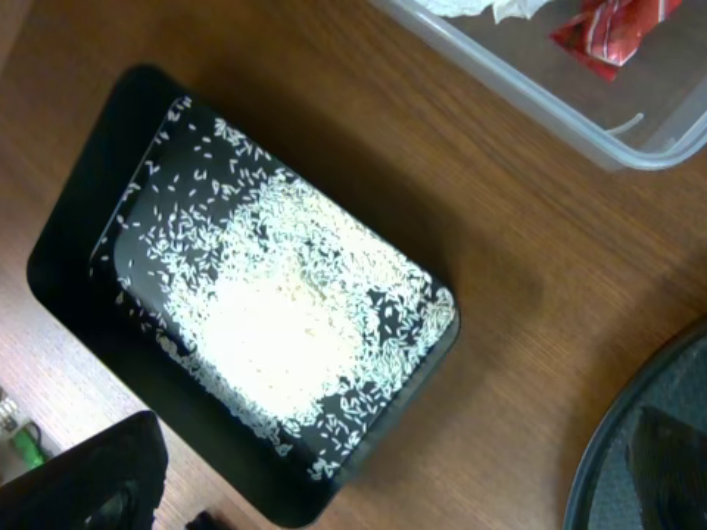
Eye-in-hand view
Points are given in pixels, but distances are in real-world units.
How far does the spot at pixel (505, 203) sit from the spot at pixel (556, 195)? 1.1 inches.
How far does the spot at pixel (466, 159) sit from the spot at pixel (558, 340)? 4.8 inches.
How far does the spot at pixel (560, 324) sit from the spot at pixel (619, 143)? 5.2 inches.
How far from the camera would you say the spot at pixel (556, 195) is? 10.6 inches.
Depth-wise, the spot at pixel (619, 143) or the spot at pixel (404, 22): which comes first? The spot at pixel (619, 143).
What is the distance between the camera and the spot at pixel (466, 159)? 11.3 inches.
